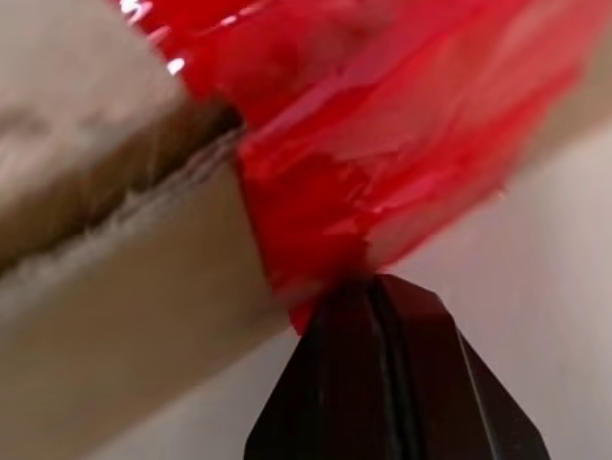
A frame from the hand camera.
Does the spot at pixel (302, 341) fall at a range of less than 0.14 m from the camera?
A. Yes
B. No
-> A. Yes
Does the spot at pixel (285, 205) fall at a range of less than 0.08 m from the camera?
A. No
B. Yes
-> B. Yes
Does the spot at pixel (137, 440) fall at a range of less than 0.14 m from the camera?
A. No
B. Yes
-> B. Yes
